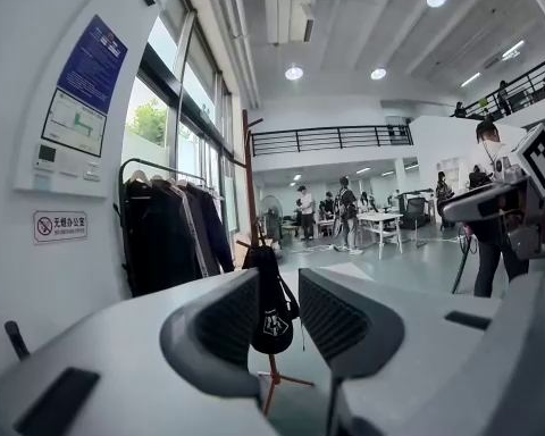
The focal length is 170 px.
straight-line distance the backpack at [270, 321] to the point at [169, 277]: 53 centimetres
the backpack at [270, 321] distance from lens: 68 centimetres
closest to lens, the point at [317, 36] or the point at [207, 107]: the point at [207, 107]
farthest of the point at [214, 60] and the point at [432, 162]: the point at [432, 162]
